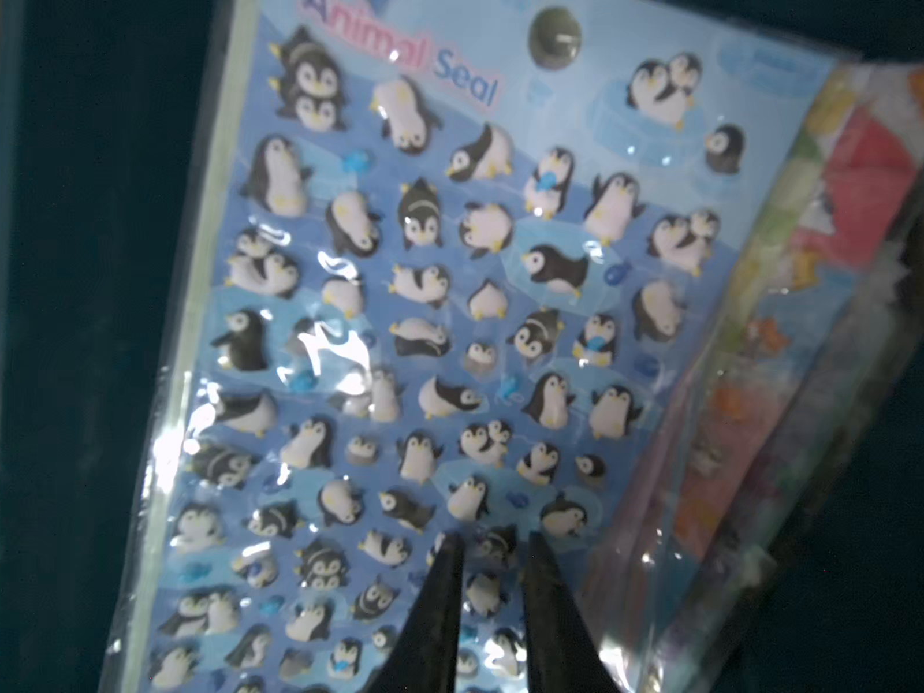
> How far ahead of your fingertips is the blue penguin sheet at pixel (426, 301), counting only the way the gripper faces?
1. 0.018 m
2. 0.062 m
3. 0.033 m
1
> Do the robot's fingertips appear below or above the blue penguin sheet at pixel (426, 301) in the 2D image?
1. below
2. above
1
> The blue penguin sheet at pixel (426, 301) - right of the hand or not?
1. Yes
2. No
2
